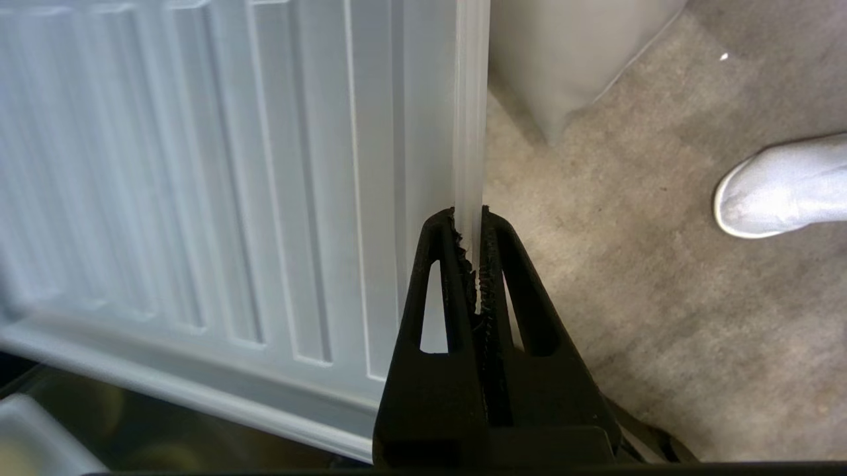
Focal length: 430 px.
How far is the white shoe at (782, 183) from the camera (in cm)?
54.5
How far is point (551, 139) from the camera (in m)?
0.512
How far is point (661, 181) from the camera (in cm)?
56.6
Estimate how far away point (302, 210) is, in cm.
18.0
